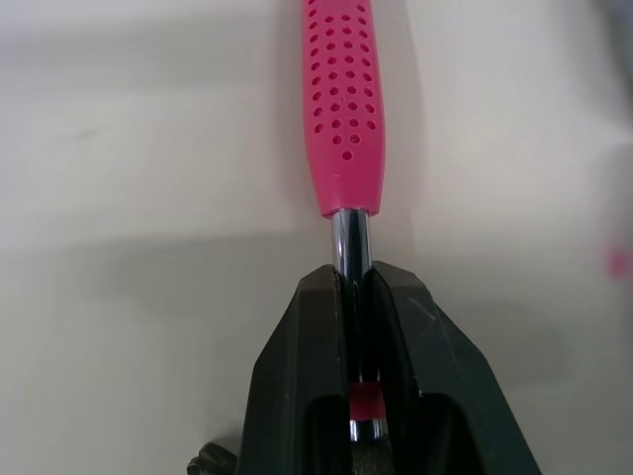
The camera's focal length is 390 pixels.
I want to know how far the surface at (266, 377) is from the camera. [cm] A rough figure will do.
6 centimetres.
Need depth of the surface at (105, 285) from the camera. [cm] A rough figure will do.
10 centimetres.
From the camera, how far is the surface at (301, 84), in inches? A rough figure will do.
5 inches.
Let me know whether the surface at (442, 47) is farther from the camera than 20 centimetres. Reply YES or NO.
NO.
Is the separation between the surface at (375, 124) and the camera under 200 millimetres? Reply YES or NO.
YES.
